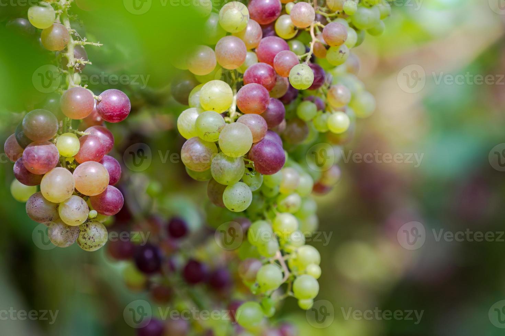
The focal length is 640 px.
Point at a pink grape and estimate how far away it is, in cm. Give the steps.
Location: (267, 157)
Endpoints: (256, 143), (279, 170)
Size in the image = √((279 - 256)² + (170 - 143)²) = 35 px
True size ≈ 1.6 cm
Distance from the camera = focal length · true size / size in the image = 640 · 1.6 / 35 = 29.3 cm
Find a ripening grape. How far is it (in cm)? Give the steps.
Location: (91, 178)
Endpoints: (74, 170), (106, 186)
Size in the image = √((106 - 74)² + (186 - 170)²) = 36 px
True size ≈ 1.6 cm
Distance from the camera = focal length · true size / size in the image = 640 · 1.6 / 36 = 28.4 cm
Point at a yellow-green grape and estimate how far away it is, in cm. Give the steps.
Location: (235, 139)
Endpoints: (229, 155), (241, 123)
Size in the image = √((241 - 229)² + (155 - 123)²) = 34 px
True size ≈ 1.6 cm
Distance from the camera = focal length · true size / size in the image = 640 · 1.6 / 34 = 30.1 cm
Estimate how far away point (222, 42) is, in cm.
30.8
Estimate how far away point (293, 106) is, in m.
0.35
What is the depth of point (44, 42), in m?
0.27
